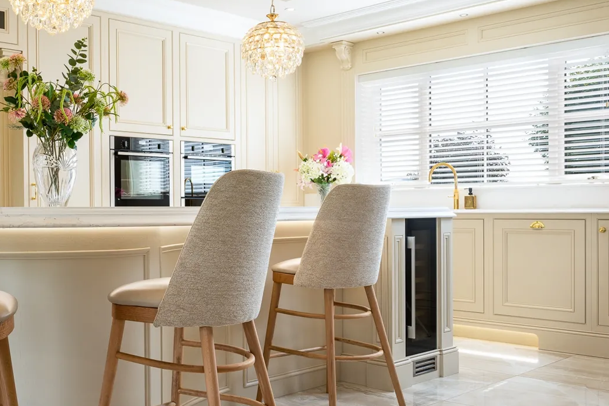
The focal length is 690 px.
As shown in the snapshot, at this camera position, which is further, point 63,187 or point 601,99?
point 601,99

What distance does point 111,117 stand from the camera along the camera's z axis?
200 inches

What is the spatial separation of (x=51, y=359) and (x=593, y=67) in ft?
14.6

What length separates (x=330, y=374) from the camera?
2.84 m

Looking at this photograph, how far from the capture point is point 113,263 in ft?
7.47

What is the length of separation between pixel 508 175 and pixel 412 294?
2340mm

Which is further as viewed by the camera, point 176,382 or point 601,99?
point 601,99

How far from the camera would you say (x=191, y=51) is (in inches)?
228

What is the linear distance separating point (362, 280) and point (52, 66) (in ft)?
10.0

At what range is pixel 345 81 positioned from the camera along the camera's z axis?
21.2 ft

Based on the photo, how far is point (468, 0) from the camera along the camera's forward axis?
17.8 feet

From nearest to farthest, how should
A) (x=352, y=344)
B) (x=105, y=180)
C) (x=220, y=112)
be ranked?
(x=352, y=344)
(x=105, y=180)
(x=220, y=112)

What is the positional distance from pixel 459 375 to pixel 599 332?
1.20 meters

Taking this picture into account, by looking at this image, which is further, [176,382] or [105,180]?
[105,180]

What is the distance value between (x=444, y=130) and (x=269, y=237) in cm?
423

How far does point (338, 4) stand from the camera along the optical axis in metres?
5.86

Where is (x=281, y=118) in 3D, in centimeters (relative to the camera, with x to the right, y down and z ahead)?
(-23, -80, 658)

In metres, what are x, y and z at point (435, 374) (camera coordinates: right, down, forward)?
(0.69, 0.91, 3.74)

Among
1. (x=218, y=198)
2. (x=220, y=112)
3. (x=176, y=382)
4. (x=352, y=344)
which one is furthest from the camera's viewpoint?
(x=220, y=112)

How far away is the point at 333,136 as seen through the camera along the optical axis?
656cm

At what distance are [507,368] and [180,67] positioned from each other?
3401 millimetres

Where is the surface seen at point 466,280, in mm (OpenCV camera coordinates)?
(1155, 558, 5114)

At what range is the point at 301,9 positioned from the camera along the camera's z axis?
5938mm
